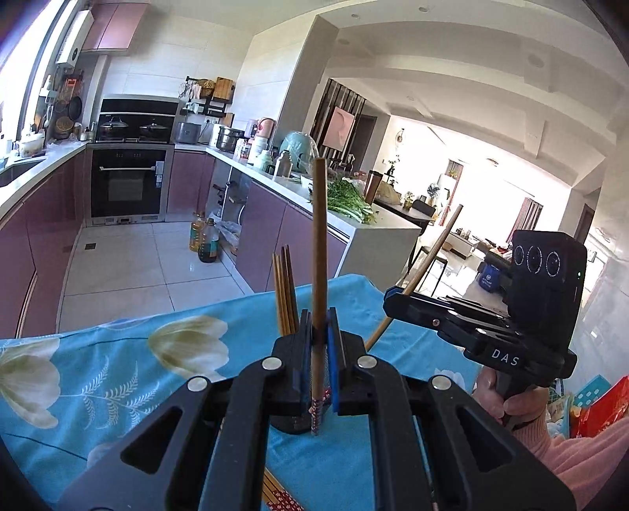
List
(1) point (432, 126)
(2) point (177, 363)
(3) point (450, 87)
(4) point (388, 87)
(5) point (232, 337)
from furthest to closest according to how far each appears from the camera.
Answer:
(1) point (432, 126) → (4) point (388, 87) → (3) point (450, 87) → (5) point (232, 337) → (2) point (177, 363)

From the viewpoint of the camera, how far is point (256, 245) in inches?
54.82

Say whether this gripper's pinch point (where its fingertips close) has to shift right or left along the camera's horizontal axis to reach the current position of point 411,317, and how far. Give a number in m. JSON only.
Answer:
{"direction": "right", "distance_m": 0.065}

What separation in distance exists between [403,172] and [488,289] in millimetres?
3002

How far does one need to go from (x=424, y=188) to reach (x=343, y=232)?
5134 millimetres

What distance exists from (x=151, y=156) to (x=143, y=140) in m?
0.183

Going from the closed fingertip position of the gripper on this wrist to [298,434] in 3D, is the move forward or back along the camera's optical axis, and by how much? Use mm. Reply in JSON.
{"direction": "forward", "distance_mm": 112}

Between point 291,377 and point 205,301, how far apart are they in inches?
59.92

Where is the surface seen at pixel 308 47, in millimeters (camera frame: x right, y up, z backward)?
(-66, 1637, -1397)

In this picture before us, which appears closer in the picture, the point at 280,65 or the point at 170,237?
the point at 280,65

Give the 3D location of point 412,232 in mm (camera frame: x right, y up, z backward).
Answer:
(496, 110, -1191)

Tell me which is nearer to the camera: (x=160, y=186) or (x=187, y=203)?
(x=160, y=186)

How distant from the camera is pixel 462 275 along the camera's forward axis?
3.856 meters

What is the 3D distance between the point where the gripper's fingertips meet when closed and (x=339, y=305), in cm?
40.7

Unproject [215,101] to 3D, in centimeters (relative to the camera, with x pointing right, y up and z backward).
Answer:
(-115.4, 173.1, -217.8)

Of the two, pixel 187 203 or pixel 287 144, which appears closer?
pixel 287 144

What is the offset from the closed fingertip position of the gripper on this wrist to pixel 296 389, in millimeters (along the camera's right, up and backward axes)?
(-6, -10, 60)

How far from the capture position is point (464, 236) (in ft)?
14.154

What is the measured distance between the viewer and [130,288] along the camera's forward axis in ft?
3.962

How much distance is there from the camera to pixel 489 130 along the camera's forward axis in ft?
9.395

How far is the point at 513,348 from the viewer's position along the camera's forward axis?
0.095m

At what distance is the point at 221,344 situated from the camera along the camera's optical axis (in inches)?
13.14

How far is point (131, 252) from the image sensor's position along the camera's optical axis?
1501 millimetres

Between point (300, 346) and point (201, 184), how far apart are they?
8.078 feet

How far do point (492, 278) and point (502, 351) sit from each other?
3.997 m

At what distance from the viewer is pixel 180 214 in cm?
215.9

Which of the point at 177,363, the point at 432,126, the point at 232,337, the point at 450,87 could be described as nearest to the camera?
the point at 177,363
